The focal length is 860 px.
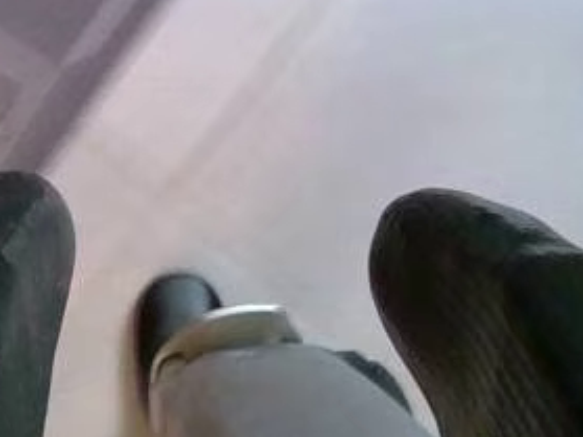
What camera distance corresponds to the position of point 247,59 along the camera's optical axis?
62.3cm

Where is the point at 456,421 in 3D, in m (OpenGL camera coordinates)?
(0.016, -0.020, -0.088)

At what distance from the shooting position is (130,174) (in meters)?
0.619

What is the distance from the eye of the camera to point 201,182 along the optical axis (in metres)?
0.628

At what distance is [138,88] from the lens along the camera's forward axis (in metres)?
0.612

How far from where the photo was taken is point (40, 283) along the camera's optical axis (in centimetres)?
8.1

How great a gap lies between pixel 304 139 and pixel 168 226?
120 mm

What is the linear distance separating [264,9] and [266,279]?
199 mm

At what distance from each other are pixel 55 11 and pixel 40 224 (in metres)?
0.554

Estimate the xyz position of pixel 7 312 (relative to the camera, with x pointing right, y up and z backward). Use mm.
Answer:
(-23, -8, -67)

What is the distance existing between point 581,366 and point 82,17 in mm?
582

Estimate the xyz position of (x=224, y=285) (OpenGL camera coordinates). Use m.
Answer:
(-0.051, -0.049, -0.641)

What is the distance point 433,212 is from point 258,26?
54.6 cm

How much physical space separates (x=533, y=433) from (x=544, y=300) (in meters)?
0.011

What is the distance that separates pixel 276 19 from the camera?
62.2 cm

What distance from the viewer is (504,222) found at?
8.7 cm

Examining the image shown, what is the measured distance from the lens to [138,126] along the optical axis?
0.616 m

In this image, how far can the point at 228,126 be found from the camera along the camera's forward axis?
62.7 cm
